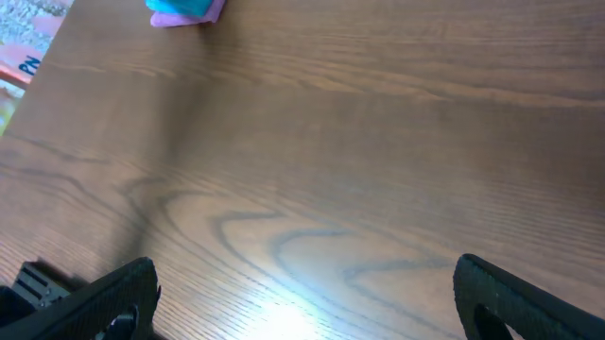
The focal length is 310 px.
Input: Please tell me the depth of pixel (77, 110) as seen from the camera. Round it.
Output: That's 64 cm.
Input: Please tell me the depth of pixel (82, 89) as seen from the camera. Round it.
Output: That's 66 cm.
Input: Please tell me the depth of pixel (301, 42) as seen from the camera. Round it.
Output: That's 46 cm.
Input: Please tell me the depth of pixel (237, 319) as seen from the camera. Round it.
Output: That's 37 cm.
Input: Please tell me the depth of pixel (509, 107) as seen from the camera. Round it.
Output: That's 33 cm.
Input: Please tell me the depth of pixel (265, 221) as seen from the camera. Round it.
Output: That's 40 cm.
